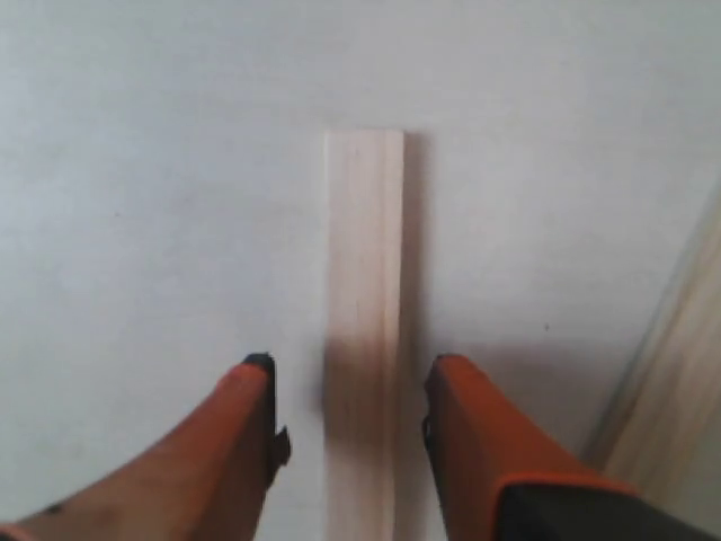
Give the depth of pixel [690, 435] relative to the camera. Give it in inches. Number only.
5.0
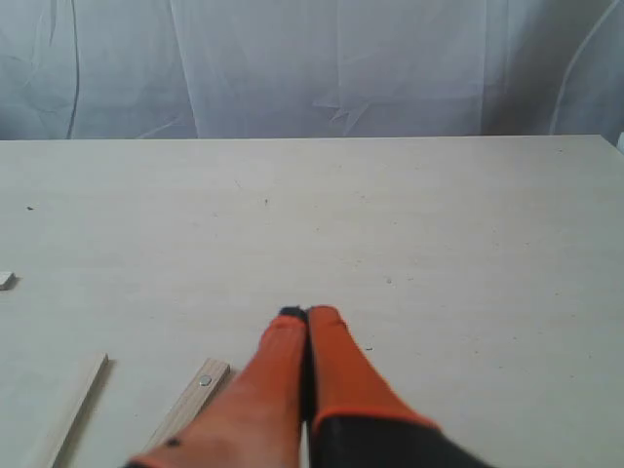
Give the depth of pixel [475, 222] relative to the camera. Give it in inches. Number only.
19.2
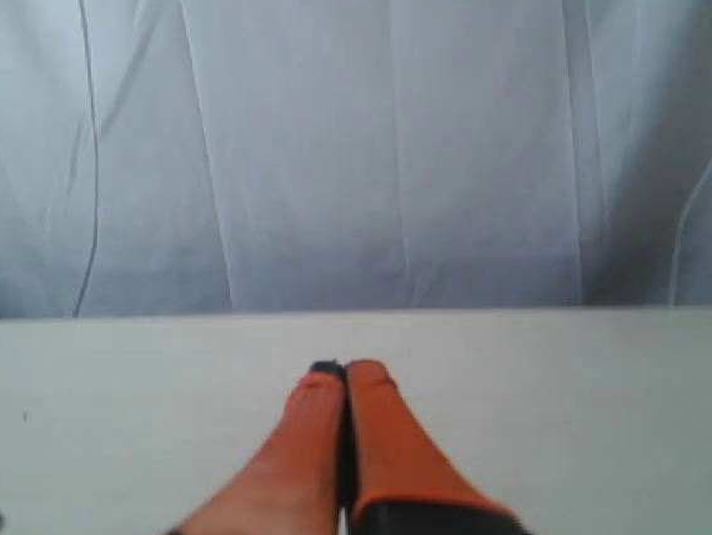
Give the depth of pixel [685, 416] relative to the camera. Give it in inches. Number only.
20.1
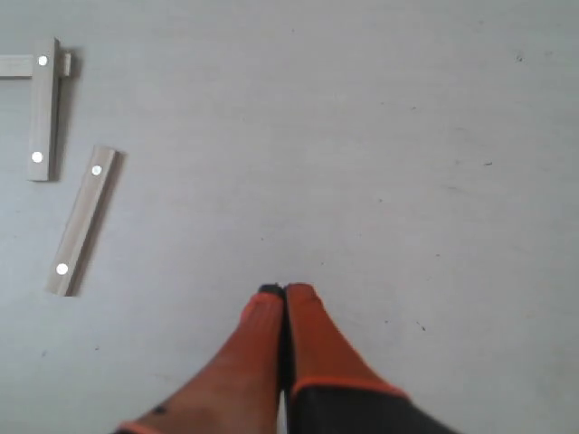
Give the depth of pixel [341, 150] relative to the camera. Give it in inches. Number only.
12.5
